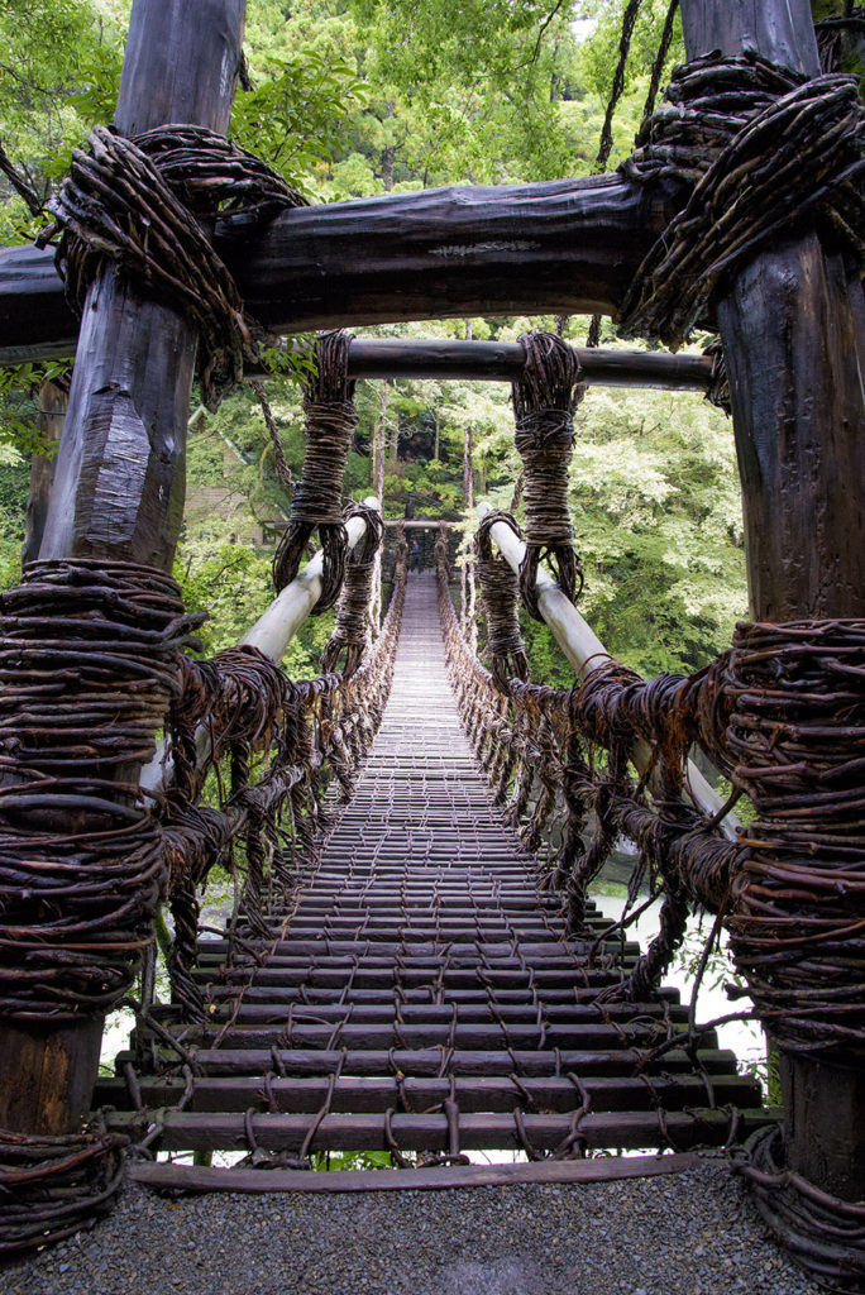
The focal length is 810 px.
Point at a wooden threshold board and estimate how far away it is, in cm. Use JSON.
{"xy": [406, 1175], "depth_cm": 223.9}
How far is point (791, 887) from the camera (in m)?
2.06
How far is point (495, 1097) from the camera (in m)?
2.61
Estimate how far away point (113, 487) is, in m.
2.50
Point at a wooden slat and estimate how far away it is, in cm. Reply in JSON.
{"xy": [438, 1129], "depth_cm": 243.8}
